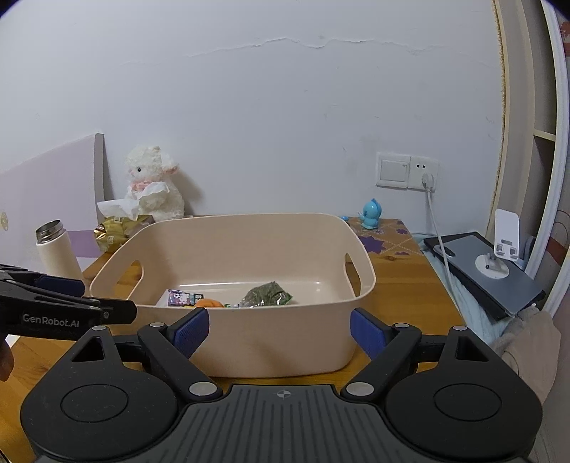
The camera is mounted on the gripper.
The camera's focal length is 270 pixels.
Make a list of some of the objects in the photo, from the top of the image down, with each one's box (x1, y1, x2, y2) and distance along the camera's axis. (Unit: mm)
1. white plush sheep: [125, 146, 184, 222]; 567 mm
2. white wall socket: [407, 156, 439, 191]; 592 mm
3. blue toy figurine: [359, 198, 382, 229]; 589 mm
4. white phone stand: [475, 209, 519, 279]; 416 mm
5. beige plastic bin: [90, 214, 375, 378]; 396 mm
6. gold tissue pack: [94, 214, 155, 253]; 530 mm
7. green plastic packet: [239, 281, 292, 307]; 356 mm
8. orange round object: [195, 298, 224, 308]; 320 mm

